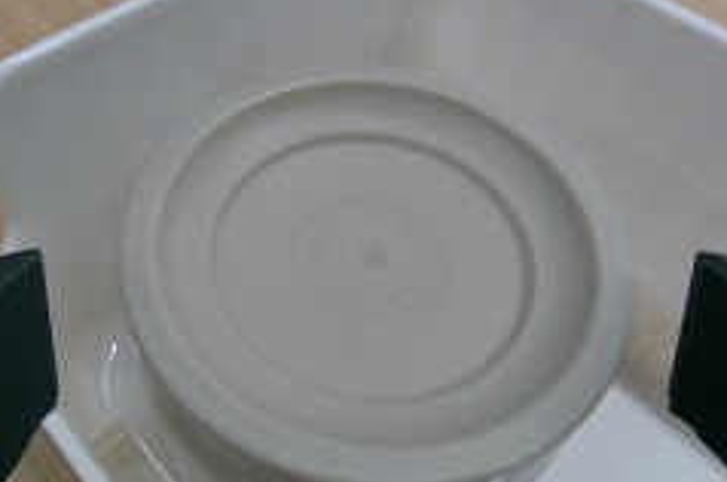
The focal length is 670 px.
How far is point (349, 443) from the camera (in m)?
0.08
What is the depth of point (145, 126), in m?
0.15
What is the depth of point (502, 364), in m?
0.09
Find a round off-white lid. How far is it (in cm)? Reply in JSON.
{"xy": [377, 288], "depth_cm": 10.3}
